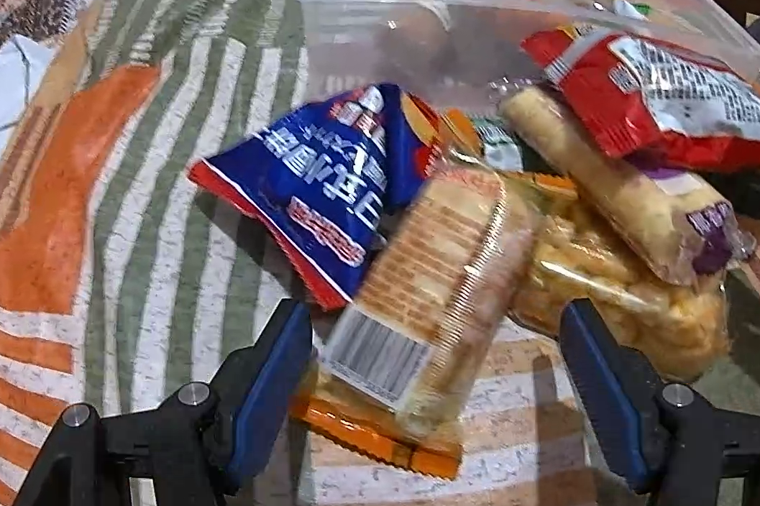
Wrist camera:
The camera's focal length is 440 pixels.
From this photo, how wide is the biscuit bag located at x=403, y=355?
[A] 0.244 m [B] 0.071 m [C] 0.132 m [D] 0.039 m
D
